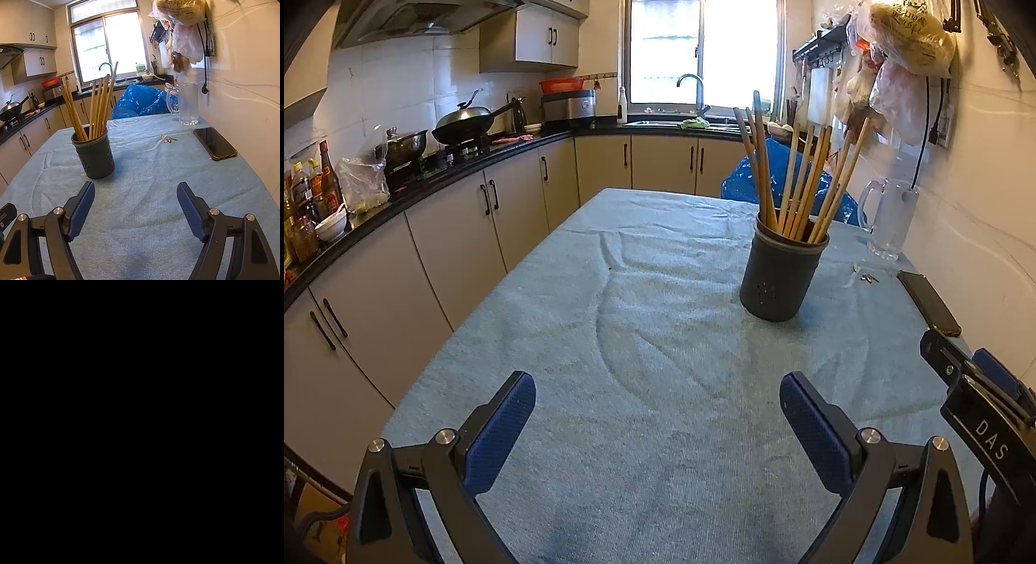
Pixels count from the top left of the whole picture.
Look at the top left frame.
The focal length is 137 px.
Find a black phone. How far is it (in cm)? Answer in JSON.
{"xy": [215, 144], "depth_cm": 32.9}
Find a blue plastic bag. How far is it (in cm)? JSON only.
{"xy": [140, 102], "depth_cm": 84.5}
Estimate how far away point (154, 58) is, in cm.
158.5
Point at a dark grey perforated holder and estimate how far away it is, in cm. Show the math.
Pixel: (95, 158)
Opposite edges: (78, 157), (111, 150)
Apparent size = √((111 - 78)² + (157 - 150)²) = 34 px
True size ≈ 7.2 cm
Depth = focal length · true size / apparent size = 137 · 7.2 / 34 = 29.0 cm
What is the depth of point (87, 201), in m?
0.095
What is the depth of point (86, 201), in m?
0.092
